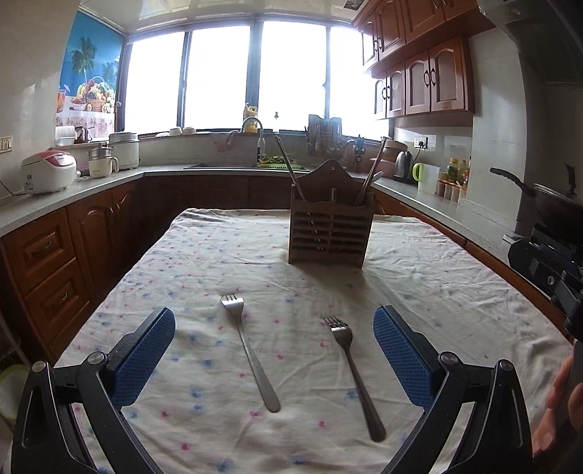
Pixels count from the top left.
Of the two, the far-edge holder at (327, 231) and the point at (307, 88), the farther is the point at (307, 88).
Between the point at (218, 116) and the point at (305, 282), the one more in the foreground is the point at (305, 282).
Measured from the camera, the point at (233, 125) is 6.4 ft away.
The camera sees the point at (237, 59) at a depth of 5.7 ft.
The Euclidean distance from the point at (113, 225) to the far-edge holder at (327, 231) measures 3.9 ft.
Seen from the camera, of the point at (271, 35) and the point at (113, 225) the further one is the point at (271, 35).
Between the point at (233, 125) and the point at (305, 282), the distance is 6.5 ft.
